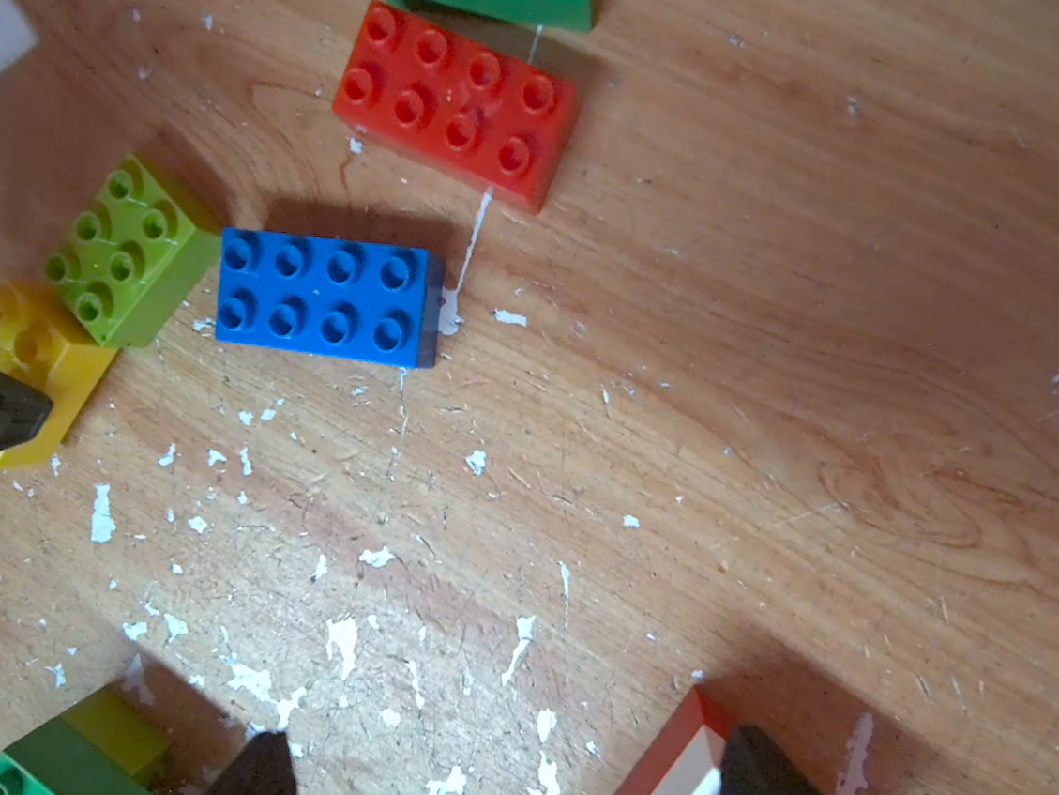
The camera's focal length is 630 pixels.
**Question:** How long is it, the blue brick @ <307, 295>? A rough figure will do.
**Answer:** roughly 0.07 meters

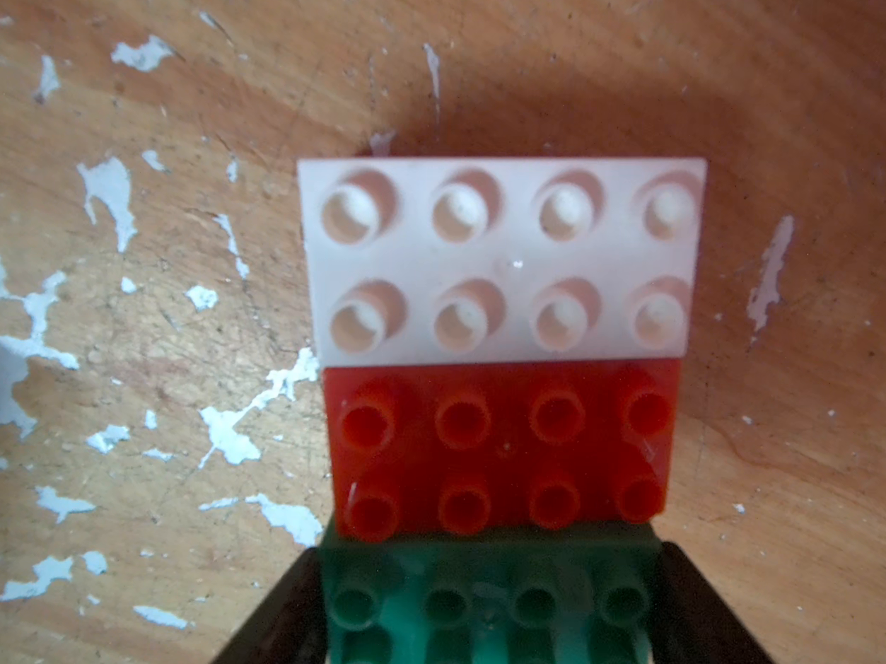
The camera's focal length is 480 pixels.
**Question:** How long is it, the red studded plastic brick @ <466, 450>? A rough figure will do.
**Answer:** roughly 0.06 meters

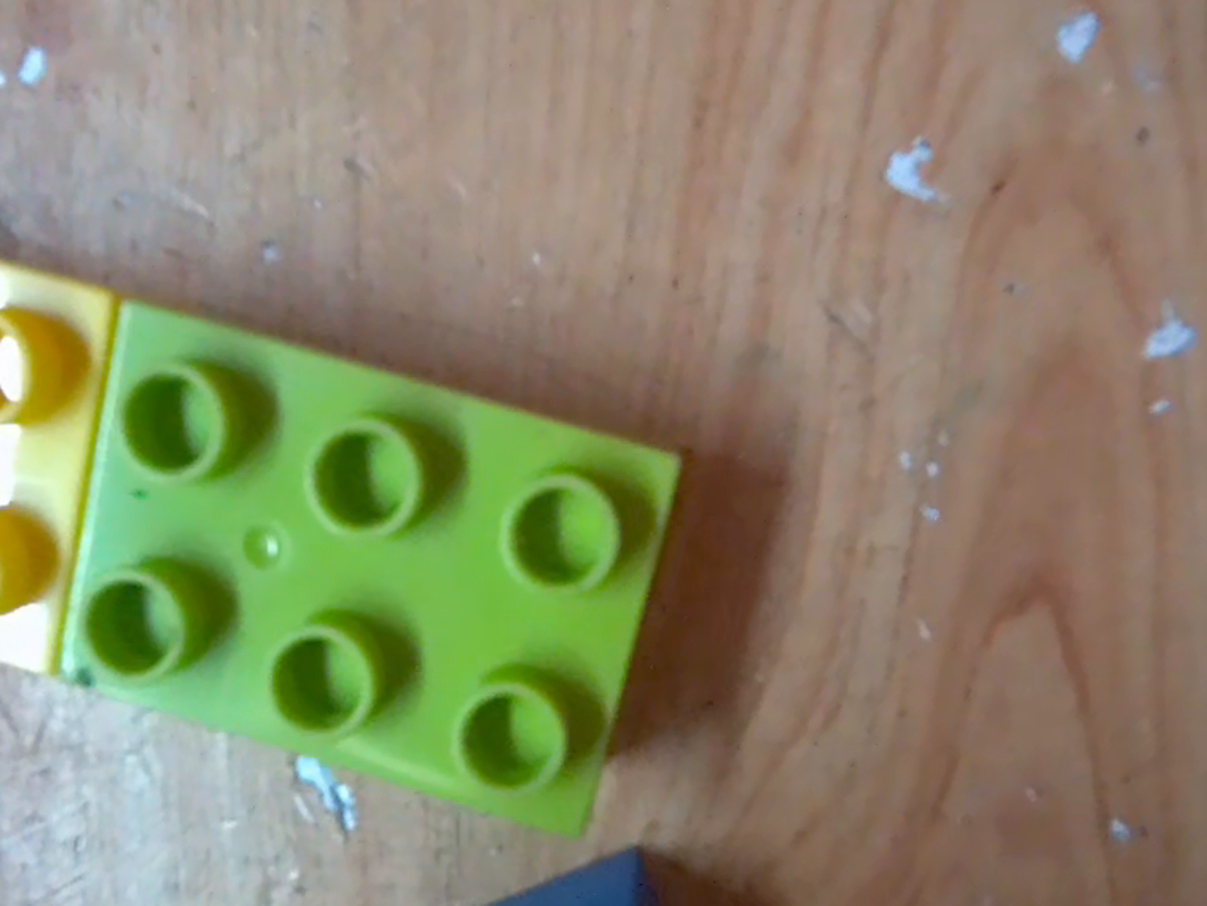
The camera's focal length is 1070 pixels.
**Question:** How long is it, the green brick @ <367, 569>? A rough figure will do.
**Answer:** roughly 0.05 meters

